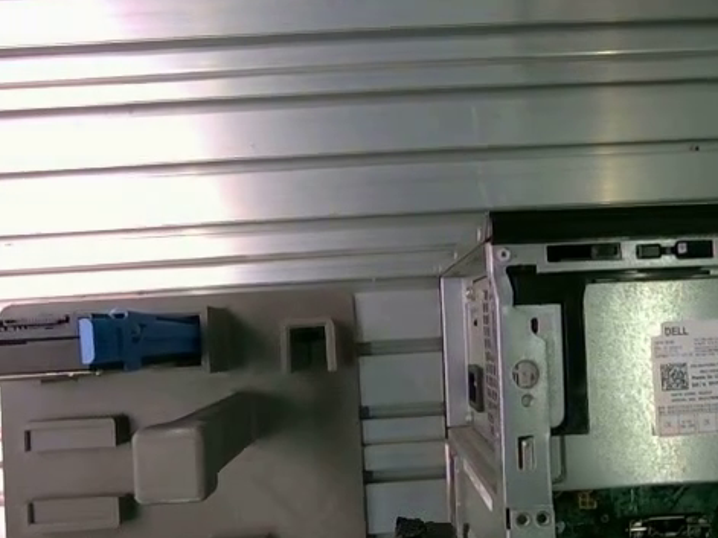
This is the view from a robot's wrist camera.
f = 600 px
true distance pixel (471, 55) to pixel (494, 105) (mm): 36
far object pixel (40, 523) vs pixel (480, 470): pixel (40, 523)
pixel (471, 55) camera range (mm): 393
